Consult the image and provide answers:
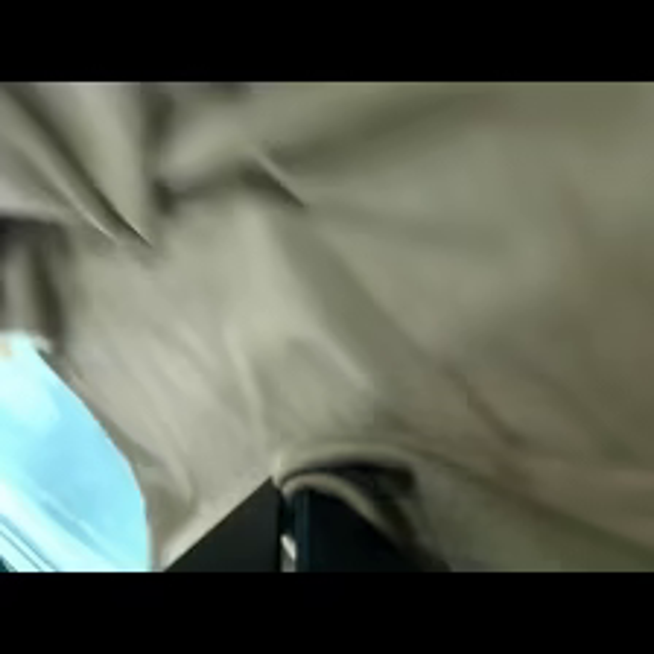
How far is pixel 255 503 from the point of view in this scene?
0.168m

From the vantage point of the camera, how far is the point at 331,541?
0.480ft

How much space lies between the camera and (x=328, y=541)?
0.147 meters
